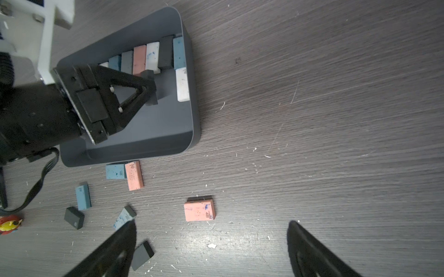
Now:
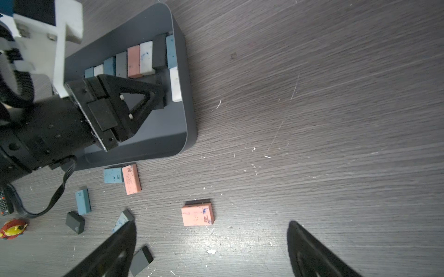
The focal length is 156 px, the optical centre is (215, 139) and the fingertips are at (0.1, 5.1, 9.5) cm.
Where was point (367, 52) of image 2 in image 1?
[360, 64]
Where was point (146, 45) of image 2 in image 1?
[152, 45]
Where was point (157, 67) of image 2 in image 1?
[162, 67]
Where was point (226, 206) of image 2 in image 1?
[227, 202]
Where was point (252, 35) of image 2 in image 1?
[256, 42]
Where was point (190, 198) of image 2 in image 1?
[192, 194]
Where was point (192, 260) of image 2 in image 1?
[193, 254]
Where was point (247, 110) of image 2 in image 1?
[249, 112]
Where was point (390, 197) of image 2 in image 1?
[377, 195]
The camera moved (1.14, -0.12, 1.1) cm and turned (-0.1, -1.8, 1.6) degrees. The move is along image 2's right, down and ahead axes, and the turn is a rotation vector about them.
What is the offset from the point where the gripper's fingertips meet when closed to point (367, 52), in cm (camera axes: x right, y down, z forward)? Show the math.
Same point in image 1: (360, 64)
Lens distortion: small
Corrected for the turn = (360, 64) rotated by (0.1, 1.8, -1.6) degrees = (367, 57)
Shift in y = 57 - 52 = 5 px, too small to triangulate
Depth by eye: about 15.5 cm
Right of the camera: about 15.2 cm
Down from the camera: about -8.1 cm
From the fingertips = (right, down, depth) - fingertips = (15.2, -8.1, 15.5) - (0.1, 5.1, 9.5) = (15.1, -13.2, 6.0) cm
Is that point where the fingertips would close? no
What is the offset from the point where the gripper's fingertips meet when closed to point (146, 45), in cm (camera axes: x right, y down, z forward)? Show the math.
Same point in image 1: (152, 45)
Lens distortion: small
Corrected for the turn = (152, 45) rotated by (0.1, 1.8, -1.6) degrees = (155, 47)
Shift in x = 155 - 146 = 9 px, too small to triangulate
Depth by eye: about 24.6 cm
Right of the camera: about -11.0 cm
Down from the camera: about -13.9 cm
From the fingertips = (right, down, depth) - fingertips = (-11.0, -13.9, 24.6) - (0.1, 5.1, 9.5) = (-11.1, -19.0, 15.1) cm
Is that point where the fingertips would close? no
